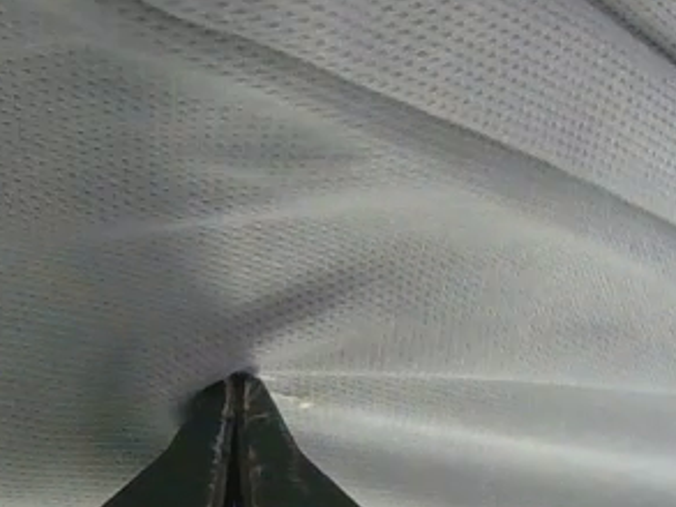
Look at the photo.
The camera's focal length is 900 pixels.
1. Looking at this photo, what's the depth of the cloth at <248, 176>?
11.1 cm from the camera.
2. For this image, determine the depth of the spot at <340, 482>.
I'd say 16.7 cm.
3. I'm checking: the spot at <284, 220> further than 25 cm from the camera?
No.
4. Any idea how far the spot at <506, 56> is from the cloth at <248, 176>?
The distance is about 3.4 cm.
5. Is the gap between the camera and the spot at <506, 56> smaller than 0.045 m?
No.
